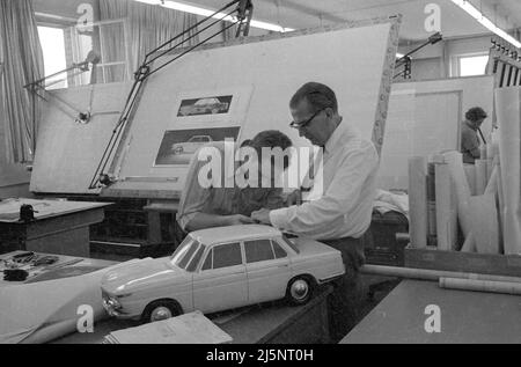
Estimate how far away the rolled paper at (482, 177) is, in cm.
124.4
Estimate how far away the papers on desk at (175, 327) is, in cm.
85.4
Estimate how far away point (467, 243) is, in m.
1.142
